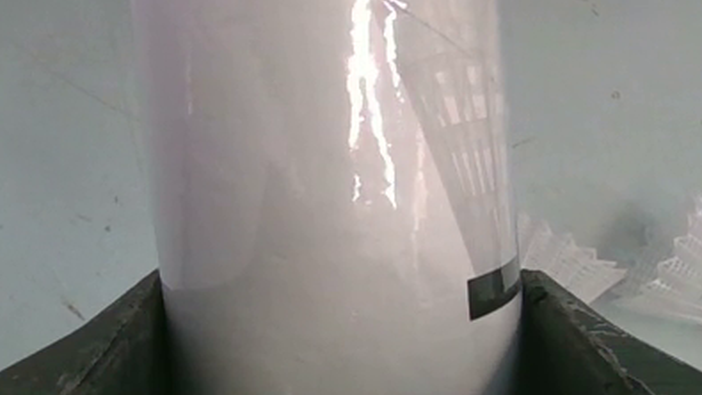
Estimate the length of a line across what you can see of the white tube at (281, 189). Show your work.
Real size ~ 5.5 cm
Opposite edges: (156, 197), (506, 175)
Size in pixels = sqrt((506 - 156)**2 + (197 - 175)**2) = 351 px
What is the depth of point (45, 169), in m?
0.466
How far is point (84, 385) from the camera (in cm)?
9.0
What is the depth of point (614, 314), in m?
0.367
